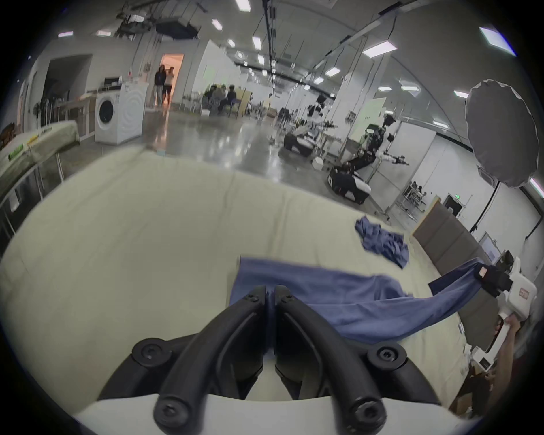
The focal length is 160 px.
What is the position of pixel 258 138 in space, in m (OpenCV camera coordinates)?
(-0.343, -2.013, 3.829)

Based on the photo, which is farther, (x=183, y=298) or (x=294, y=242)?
(x=294, y=242)

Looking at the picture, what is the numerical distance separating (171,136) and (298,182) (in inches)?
87.10

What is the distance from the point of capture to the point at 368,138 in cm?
210.8

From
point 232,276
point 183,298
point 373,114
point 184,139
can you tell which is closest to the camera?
point 183,298

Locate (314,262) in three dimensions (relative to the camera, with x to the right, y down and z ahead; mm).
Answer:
(112, 118, 408)

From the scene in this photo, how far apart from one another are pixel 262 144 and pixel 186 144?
1759 mm

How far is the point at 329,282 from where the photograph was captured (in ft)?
1.16

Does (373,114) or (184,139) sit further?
(373,114)

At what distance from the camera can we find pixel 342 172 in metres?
2.29

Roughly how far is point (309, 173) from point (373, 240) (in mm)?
2331

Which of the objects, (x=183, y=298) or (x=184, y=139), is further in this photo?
(x=184, y=139)

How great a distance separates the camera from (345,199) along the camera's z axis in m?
2.39

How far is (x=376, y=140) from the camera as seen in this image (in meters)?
1.93

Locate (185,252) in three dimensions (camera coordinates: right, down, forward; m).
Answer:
(-0.176, 0.072, 0.298)

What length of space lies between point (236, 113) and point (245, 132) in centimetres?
274.2

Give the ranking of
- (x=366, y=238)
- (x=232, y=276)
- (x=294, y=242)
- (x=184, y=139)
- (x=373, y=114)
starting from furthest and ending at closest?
(x=373, y=114)
(x=184, y=139)
(x=366, y=238)
(x=294, y=242)
(x=232, y=276)

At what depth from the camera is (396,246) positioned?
0.58 m

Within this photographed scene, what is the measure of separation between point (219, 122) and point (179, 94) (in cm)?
279.7

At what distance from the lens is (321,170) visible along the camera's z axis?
3.22m

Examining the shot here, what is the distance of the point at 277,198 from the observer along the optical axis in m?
0.61

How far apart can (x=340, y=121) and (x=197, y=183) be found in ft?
19.91

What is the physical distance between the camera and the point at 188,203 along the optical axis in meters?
0.42
